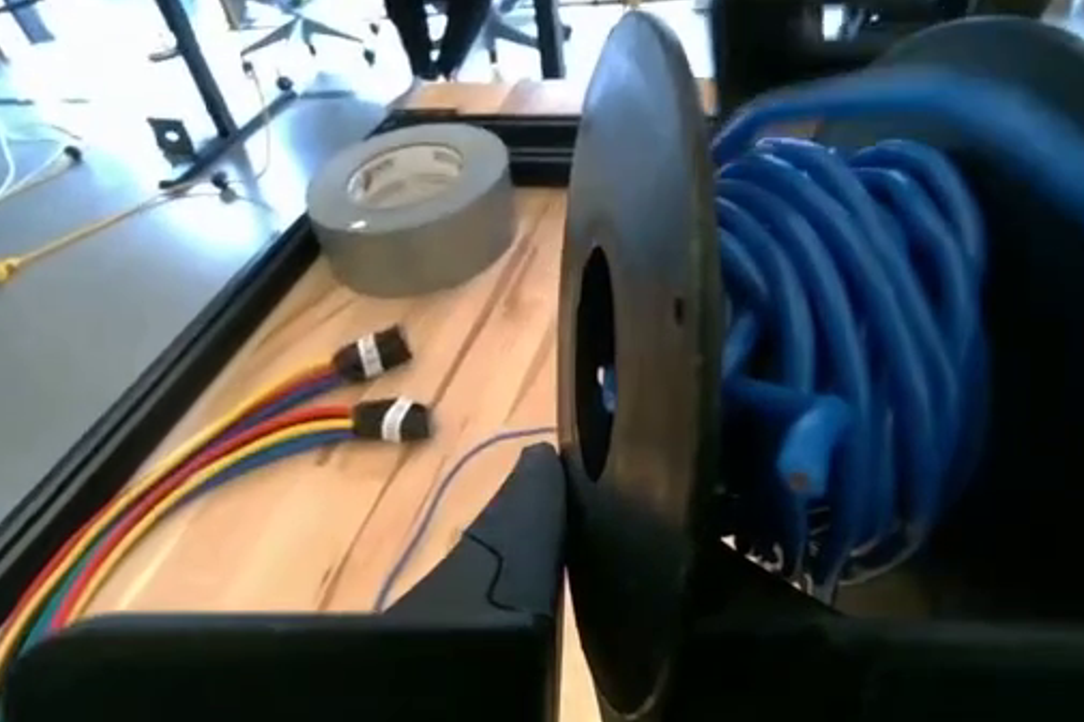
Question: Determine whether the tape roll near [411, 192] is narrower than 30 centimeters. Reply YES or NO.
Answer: YES

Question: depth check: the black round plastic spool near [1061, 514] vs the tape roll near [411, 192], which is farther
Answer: The tape roll

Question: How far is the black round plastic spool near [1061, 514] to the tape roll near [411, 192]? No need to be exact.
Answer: 42 centimeters

